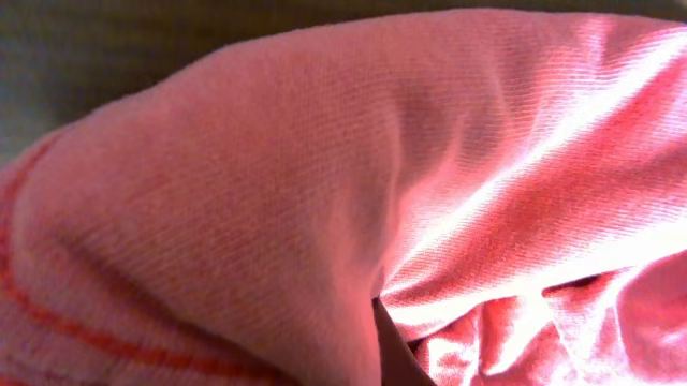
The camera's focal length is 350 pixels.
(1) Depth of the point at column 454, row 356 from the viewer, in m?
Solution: 0.121 metres
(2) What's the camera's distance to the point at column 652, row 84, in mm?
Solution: 90 millimetres
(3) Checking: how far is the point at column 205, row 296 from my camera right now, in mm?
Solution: 57 millimetres
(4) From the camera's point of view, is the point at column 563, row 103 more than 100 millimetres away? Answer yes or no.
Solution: No
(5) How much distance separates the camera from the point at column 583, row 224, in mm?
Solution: 98 millimetres
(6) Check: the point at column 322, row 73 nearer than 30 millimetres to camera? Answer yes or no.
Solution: No
